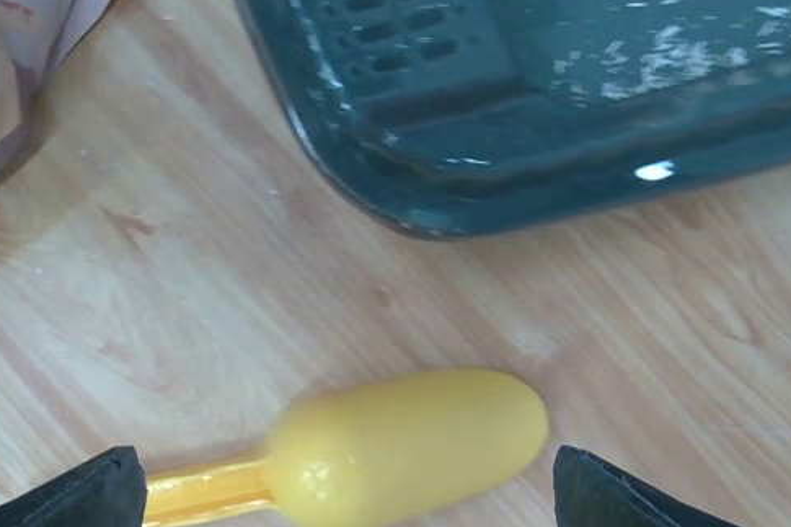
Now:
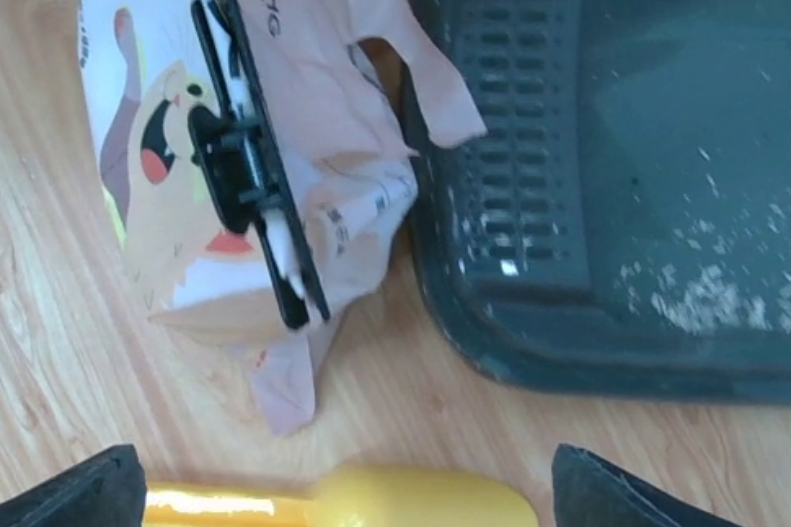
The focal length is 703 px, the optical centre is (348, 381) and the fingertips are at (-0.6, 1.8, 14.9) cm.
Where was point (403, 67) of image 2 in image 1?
out of view
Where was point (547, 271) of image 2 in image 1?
[454, 68]
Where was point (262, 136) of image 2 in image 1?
out of view
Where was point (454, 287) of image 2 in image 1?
[347, 135]
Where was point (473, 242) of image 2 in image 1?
[349, 60]
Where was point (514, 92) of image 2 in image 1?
out of view
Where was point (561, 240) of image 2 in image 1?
[462, 23]
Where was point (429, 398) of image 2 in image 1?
[370, 294]
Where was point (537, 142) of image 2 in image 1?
out of view
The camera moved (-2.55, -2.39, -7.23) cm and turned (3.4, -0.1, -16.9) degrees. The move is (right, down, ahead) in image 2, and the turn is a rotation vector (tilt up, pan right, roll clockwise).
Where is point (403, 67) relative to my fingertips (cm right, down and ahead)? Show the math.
Match in image 1: out of view, so can't triangulate
Depth by eye ≈ 30.6 cm
Right of the camera = (x − centre x) × depth / focal length = (403 − 348) × 30.6 / 703 = 2.4 cm
Down from the camera = (y − centre y) × depth / focal length = (67 − 381) × 30.6 / 703 = -13.7 cm
Offset = (right, down, depth) − fingertips = (2.4, -13.7, 30.6) − (-0.6, 1.8, 14.9) = (3.0, -15.5, 15.7) cm
Is that point where the fingertips would close? no
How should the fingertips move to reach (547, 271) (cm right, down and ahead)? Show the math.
Match in image 1: (454, 68)
Lens distortion: small
With the camera's turn undone = (454, 68) rotated by (-3.4, 0.1, 16.9) degrees = (531, 159)
Disparity in y = 159 − 271 = -112 px
Pixels from centre = 159 − 381 = -222 px
Depth = (focal length × move down − pixels from centre × move ahead) / disparity = (703 × (-2.39) − (-222) × (-7.23)) / (-112) = (-1680.17 − 1605.06) / (-112) = -3285.23 / (-112) = 29.3 cm
Right of the camera = (x − centre x) × depth / focal length = (547 − 348) × 29.3 / 703 = 8.3 cm
Down from the camera = (y − centre y) × depth / focal length = (271 − 381) × 29.3 / 703 = -4.6 cm
Offset = (right, down, depth) − fingertips = (8.3, -4.6, 29.3) − (-0.6, 1.8, 14.9) = (8.9, -6.4, 14.4) cm
Is that point where the fingertips would close? no
